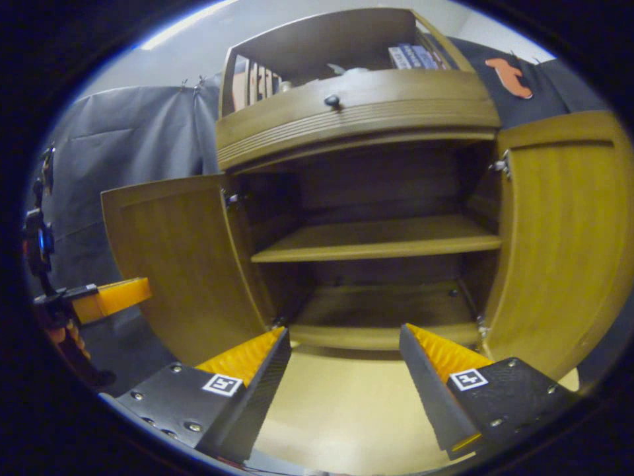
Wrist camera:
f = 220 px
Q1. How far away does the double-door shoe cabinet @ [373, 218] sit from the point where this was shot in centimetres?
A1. 63.8

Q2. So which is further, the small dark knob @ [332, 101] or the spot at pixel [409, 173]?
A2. spot at pixel [409, 173]

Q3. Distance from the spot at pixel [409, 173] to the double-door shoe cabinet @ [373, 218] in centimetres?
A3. 19.4

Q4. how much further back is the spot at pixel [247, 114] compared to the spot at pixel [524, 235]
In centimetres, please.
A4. 15.8

